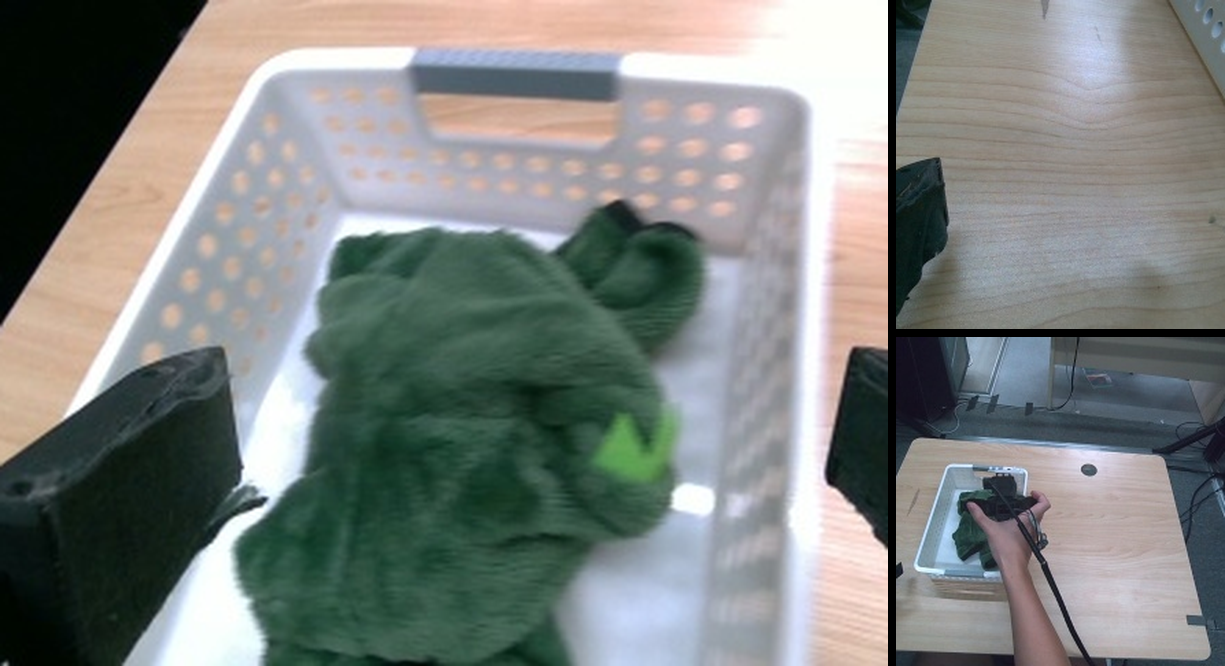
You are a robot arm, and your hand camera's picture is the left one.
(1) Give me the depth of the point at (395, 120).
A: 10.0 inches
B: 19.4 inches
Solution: A
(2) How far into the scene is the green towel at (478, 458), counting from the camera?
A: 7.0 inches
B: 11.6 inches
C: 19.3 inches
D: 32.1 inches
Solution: A
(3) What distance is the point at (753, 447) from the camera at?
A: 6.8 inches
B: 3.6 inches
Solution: A
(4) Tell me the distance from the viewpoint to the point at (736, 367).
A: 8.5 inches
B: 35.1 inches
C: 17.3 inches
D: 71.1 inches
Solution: A
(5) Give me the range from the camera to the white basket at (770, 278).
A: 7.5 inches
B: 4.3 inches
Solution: A
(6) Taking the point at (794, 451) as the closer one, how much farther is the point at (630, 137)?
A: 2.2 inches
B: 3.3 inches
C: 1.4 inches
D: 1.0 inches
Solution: B
